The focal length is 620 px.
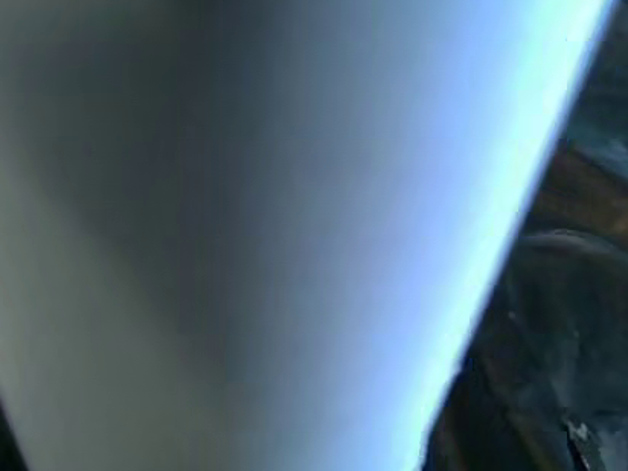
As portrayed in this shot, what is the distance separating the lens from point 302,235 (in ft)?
0.179

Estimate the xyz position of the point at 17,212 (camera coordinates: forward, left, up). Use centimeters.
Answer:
(5.3, 2.6, 0.2)

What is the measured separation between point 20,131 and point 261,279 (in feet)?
0.079

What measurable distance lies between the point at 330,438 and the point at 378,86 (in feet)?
0.121

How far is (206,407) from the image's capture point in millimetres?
60

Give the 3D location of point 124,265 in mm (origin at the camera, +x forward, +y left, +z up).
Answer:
(53, 17, -3)

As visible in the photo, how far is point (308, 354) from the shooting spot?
0.199ft

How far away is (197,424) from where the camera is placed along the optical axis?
6.1 cm

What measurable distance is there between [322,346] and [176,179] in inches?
0.89

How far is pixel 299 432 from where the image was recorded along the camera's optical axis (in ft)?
0.208

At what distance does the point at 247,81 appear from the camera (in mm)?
47

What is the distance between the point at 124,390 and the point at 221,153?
2.6cm

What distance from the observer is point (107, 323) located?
0.183ft

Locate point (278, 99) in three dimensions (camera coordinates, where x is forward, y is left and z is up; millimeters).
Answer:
(48, 3, 11)

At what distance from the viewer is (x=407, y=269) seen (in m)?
0.064

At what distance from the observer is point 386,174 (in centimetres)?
5.5

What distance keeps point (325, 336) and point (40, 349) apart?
2.8cm
